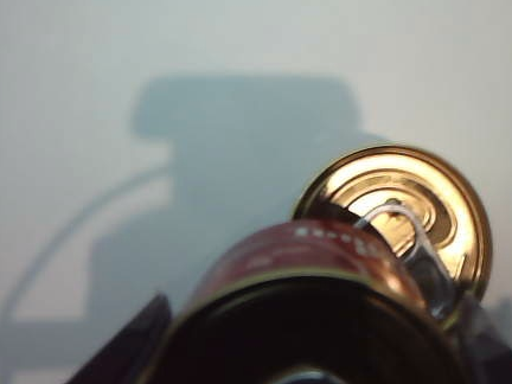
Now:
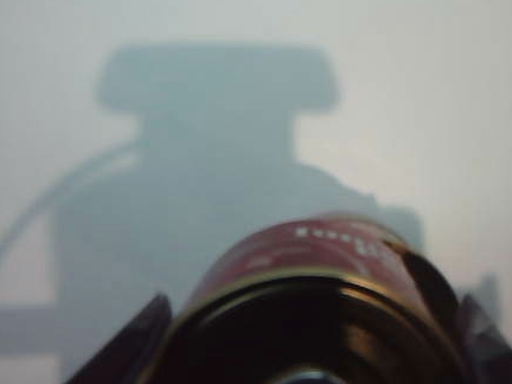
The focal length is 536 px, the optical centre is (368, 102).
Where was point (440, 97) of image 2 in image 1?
[472, 59]
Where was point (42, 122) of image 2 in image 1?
[108, 67]
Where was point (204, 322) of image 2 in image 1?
on the gripper
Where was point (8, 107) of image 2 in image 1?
[79, 52]
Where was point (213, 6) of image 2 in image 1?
out of view
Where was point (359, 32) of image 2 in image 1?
out of view
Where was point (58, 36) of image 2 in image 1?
out of view
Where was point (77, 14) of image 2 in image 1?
out of view
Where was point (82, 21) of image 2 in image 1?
out of view
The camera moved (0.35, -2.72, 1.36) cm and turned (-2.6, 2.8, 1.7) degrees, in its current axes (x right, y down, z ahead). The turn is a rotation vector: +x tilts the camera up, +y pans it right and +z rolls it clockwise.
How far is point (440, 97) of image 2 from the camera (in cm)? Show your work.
In image 1: (472, 59)
Lens distortion: small
Without the rotation = (472, 59) rotated by (2.6, -2.8, -1.7) degrees = (444, 32)
Parallax in y = 32 − 97 = -65 px
Pixels from centre = 32 − 102 = -70 px
Depth = (focal length × move down − pixels from centre × move ahead) / parallax = (536 × (-2.72) − (-70) × 1.36) / (-65) = (-1457.92 − (-95.2)) / (-65) = -1362.72 / (-65) = 21.0 cm
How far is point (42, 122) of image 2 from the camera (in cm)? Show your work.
In image 1: (108, 67)
Lens distortion: small
Without the rotation = (108, 67) rotated by (2.6, -2.8, -1.7) degrees = (72, 50)
Parallax in y = 50 − 122 = -72 px
Pixels from centre = 50 − 102 = -52 px
Depth = (focal length × move down − pixels from centre × move ahead) / parallax = (536 × (-2.72) − (-52) × 1.36) / (-72) = (-1457.92 − (-70.72)) / (-72) = -1387.2 / (-72) = 19.3 cm
